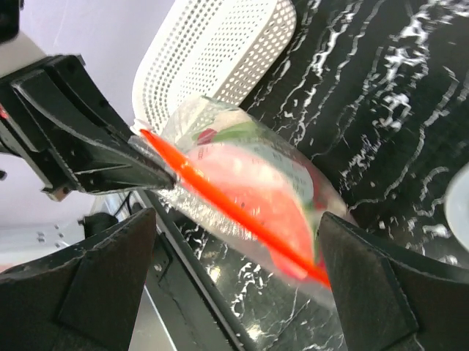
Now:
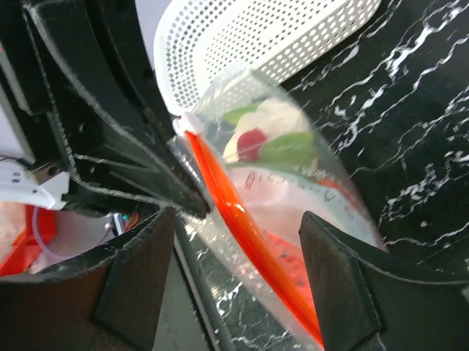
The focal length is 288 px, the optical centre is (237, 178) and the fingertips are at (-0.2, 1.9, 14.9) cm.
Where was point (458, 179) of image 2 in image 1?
[388, 140]
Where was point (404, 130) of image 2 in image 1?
[339, 114]
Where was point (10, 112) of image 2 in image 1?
[27, 156]
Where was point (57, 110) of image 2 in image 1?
[53, 145]
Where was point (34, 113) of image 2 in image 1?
[40, 151]
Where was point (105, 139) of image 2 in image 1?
[93, 157]
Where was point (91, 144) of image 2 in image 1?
[84, 163]
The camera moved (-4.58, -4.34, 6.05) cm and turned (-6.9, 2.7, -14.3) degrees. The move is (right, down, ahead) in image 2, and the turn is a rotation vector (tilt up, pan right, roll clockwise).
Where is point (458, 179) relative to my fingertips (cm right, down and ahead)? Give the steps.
In image 1: (388, 140)
Lens distortion: small
Corrected for the turn = (388, 140) rotated by (6.9, -2.7, 14.3) degrees = (382, 143)
Disparity in x = 382 - 458 = -76 px
Pixels from centre = 382 - 237 = 145 px
Depth = (focal length * move right - pixels from centre * move ahead) / disparity = (288 * (-4.58) - 145 * 6.05) / (-76) = (-1319.04 - 877.25) / (-76) = -2196.29 / (-76) = 28.9 cm
Right of the camera: about 22.5 cm
Down from the camera: about 0.1 cm
From the fingertips = (right, down, depth) - fingertips = (22.5, 0.1, 28.9) - (-0.2, 1.9, 14.9) = (22.7, -1.8, 14.0) cm
Is that point where the fingertips would close? no
